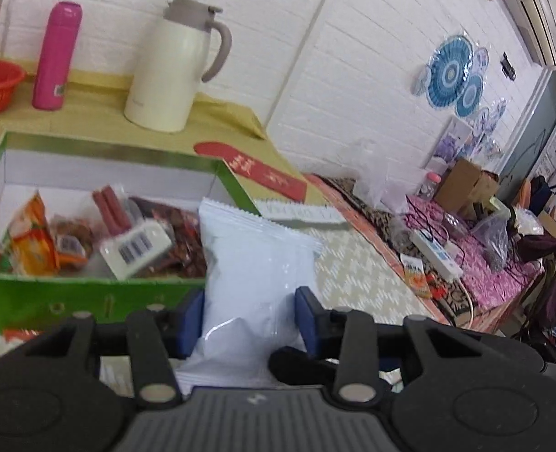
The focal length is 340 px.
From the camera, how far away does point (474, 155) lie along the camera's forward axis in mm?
1556

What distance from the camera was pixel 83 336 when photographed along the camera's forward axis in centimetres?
7.6

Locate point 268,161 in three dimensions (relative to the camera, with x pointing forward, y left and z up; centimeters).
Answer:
(69.5, 1.9, 13.3)

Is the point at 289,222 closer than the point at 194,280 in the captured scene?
No

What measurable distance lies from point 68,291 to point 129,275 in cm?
6.6

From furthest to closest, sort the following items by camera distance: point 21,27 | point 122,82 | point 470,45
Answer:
point 470,45, point 122,82, point 21,27

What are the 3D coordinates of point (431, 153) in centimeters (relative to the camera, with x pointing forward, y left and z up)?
(133.5, -66.5, 30.5)

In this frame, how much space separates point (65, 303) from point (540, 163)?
10.910ft

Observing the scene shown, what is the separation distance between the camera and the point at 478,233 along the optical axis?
48.24 inches

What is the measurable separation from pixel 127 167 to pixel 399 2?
88.9 cm

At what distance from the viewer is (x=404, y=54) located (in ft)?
3.012

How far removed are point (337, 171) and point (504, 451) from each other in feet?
3.612

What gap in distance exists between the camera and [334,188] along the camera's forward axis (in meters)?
0.972

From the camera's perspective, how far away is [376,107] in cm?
100.6

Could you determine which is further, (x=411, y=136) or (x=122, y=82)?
(x=411, y=136)

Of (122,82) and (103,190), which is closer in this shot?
(103,190)

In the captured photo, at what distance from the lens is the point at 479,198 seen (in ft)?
4.547

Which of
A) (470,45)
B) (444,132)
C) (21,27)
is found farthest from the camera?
(444,132)

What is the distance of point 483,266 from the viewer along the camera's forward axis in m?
1.076

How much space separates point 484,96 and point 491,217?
58.9cm

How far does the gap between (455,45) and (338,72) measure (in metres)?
0.563

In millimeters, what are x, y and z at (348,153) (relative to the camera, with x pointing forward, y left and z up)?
(1079, -231, 234)

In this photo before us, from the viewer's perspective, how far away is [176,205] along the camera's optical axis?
41.7 cm
